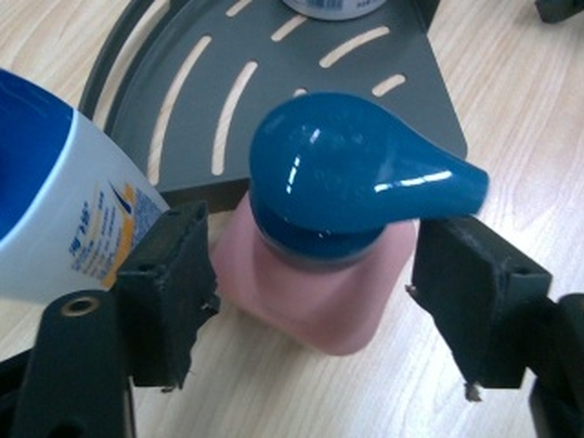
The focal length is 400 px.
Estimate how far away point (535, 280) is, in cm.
6.9
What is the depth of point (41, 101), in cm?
9.3
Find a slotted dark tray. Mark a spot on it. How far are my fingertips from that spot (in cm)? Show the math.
Where the fingertips would meet: pixel (311, 245), depth ≈ 11.4 cm
Slotted dark tray: pixel (210, 35), depth ≈ 27.6 cm
Forward = object depth − fingertip depth = 27.6 − 11.4 = 16.2 cm
Right of the fingertips ≈ -5.6 cm
Down from the fingertips ≈ -13.6 cm
Total distance = √(forward² + right² + down²) = √(16.2² + (-5.6)² + (-13.6)²) = 21.9 cm
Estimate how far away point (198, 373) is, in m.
0.209
